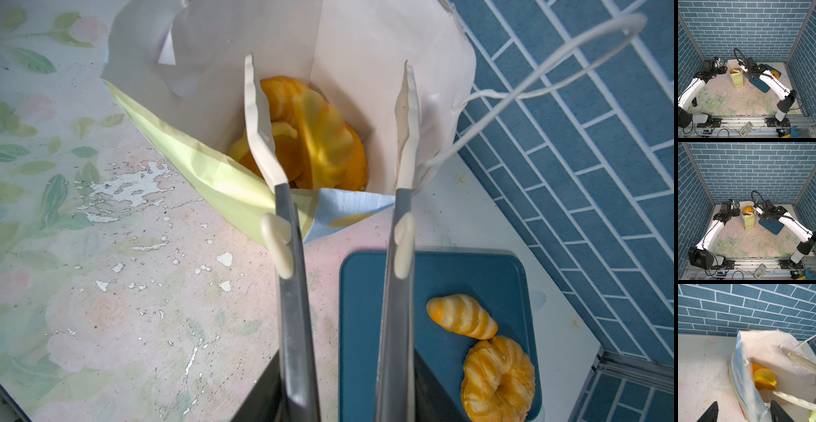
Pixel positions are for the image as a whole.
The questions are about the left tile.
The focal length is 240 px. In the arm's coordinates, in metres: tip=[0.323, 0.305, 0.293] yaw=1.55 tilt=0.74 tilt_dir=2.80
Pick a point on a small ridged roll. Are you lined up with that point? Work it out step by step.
Small ridged roll: pixel (461, 315)
Going straight down, the gripper lands at: (289, 300)
Error right in the image: about 0.267 m
Error up in the image: about -0.023 m
Image right, in the arm's axes = (cos(yaw), sin(yaw)) = (cos(1.55), sin(1.55)) = (0.021, 1.000)
Image up, in the arm's axes = (-sin(yaw), cos(yaw)) = (-1.000, 0.021)
Move = error right * image right + error up * image up = 0.267 * (0.021, 1.000) + (-0.023) * (-1.000, 0.021) = (0.029, 0.267) m
New position = tip + move = (0.323, 0.305) + (0.029, 0.267) = (0.352, 0.572) m
Distance to move = sqrt(0.029^2 + 0.267^2) = 0.269 m
Lined up (within 0.02 m)? 0.269 >= 0.02, so no
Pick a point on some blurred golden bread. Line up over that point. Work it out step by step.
Blurred golden bread: pixel (325, 142)
Going straight down, the gripper lands at: (289, 300)
Error right in the image: about 0.016 m
Error up in the image: about 0.151 m
Image right, in the arm's axes = (cos(yaw), sin(yaw)) = (cos(1.55), sin(1.55)) = (0.021, 1.000)
Image up, in the arm's axes = (-sin(yaw), cos(yaw)) = (-1.000, 0.021)
Move = error right * image right + error up * image up = 0.016 * (0.021, 1.000) + 0.151 * (-1.000, 0.021) = (-0.151, 0.019) m
New position = tip + move = (0.323, 0.305) + (-0.151, 0.019) = (0.172, 0.324) m
Distance to move = sqrt((-0.151)^2 + 0.019^2) = 0.152 m
Lined up already (within 0.02 m)? 0.152 >= 0.02, so no
